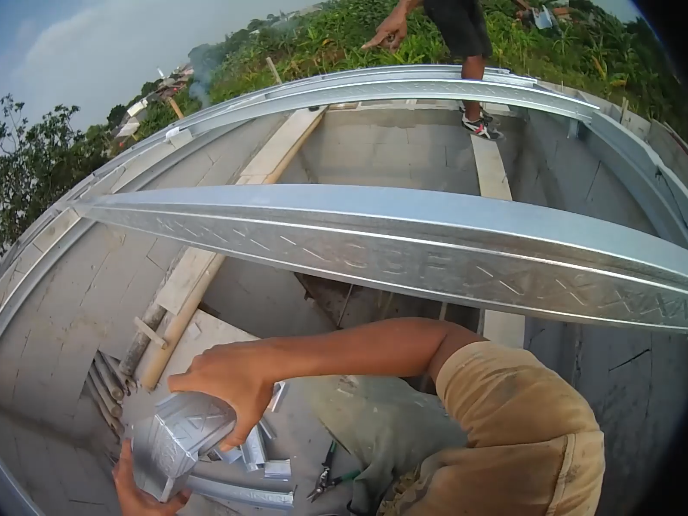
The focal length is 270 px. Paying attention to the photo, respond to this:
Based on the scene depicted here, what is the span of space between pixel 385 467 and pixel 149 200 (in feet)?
1.80

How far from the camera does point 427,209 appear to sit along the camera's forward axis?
0.486ft

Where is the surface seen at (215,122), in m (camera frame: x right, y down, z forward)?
(-0.712, -0.774, 1.223)

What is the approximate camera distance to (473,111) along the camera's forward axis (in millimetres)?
1135

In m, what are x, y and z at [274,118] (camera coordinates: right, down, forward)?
(-0.522, -1.100, 1.816)

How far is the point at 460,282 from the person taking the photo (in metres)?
0.16

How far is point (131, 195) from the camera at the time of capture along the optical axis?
316 millimetres

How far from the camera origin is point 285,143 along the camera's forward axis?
4.994 feet

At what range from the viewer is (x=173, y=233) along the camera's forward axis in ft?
0.98

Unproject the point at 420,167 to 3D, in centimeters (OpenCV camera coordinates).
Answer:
(62.6, -71.4, 196.2)

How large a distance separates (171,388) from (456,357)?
0.32 meters

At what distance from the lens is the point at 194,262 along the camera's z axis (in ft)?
3.67

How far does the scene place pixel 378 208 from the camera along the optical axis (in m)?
0.15

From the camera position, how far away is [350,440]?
1.266 feet
